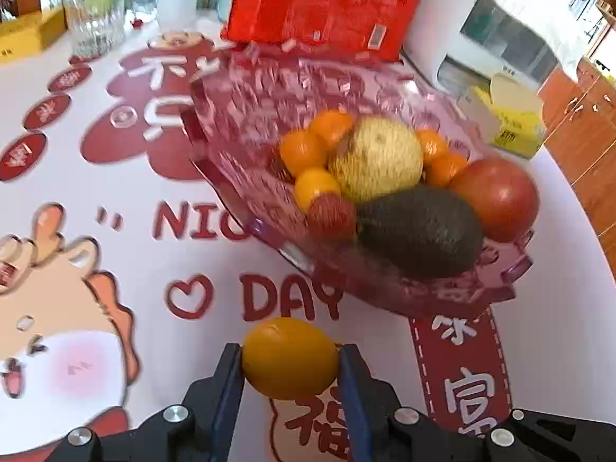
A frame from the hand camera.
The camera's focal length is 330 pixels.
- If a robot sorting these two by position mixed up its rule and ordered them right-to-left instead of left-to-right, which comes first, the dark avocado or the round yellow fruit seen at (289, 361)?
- the dark avocado
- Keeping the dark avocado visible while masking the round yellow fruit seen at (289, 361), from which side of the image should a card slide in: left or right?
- left
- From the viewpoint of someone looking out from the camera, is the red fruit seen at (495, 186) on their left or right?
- right
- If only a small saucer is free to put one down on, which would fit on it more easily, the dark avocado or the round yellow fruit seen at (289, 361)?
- the round yellow fruit
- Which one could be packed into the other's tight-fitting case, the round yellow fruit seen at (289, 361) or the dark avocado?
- the round yellow fruit
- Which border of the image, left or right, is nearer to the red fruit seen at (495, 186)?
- right
